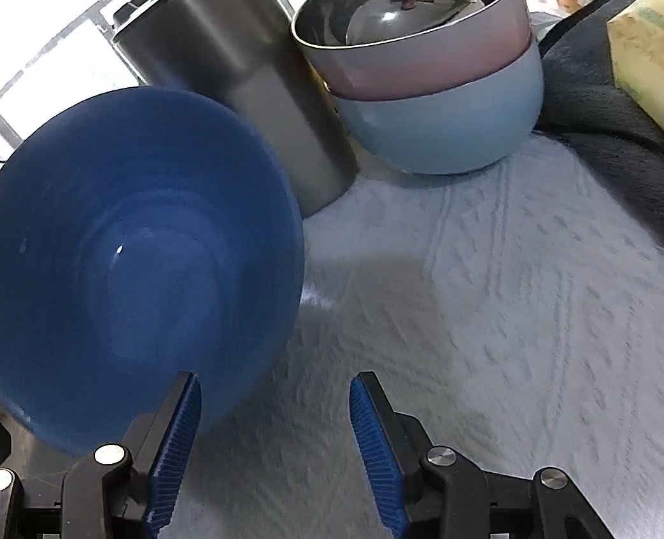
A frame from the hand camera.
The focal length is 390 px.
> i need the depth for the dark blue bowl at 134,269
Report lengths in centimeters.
19.1 cm.
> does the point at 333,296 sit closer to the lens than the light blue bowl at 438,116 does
No.
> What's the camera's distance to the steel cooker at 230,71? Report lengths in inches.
6.6 in.
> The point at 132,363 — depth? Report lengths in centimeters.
18.0 cm.
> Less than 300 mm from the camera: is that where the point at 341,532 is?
Yes.
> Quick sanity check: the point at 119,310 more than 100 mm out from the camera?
Yes.
